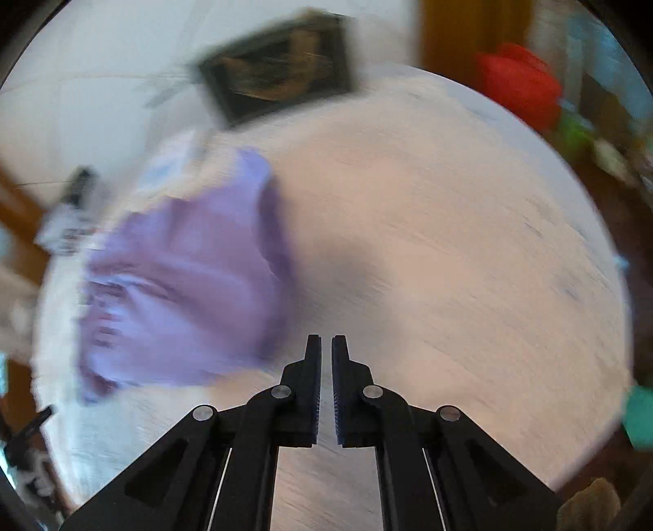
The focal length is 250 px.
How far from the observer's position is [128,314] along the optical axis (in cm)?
27.8

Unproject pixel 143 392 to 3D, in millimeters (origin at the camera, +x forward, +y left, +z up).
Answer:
(247, 239, -156)

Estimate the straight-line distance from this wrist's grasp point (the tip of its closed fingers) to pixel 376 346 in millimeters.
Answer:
112

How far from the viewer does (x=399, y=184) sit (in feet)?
0.951

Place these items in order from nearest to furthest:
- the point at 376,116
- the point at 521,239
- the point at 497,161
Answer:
the point at 521,239 → the point at 497,161 → the point at 376,116

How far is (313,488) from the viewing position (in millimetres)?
181

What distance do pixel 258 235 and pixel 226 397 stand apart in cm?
18.4

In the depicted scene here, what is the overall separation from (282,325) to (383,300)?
104mm

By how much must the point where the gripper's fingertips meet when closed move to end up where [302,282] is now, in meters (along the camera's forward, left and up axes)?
(0.134, 0.023, 0.029)

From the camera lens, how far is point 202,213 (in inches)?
12.32

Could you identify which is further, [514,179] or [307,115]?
[307,115]

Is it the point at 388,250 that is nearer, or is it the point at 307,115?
the point at 388,250

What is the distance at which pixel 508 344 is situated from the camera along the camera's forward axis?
198mm

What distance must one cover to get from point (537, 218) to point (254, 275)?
1.202 ft

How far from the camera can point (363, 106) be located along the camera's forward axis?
369 mm

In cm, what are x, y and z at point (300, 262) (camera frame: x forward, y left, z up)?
(27.3, 2.5, 1.5)

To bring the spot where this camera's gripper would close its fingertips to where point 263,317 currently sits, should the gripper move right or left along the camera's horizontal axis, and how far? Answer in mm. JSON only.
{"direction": "left", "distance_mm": 62}

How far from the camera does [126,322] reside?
275mm

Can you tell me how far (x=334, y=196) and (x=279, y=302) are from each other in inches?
5.65

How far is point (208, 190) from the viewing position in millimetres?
352

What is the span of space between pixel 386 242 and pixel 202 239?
0.224m

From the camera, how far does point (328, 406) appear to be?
0.212 meters

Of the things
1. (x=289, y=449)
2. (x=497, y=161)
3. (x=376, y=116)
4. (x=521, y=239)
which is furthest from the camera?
(x=376, y=116)

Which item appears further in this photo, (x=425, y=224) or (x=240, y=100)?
(x=240, y=100)

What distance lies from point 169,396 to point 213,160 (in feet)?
1.227

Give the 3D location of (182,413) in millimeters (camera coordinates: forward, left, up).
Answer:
(231, 165, -161)

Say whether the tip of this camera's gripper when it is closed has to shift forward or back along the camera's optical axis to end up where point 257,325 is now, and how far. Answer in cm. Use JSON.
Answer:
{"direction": "forward", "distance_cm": 11.9}
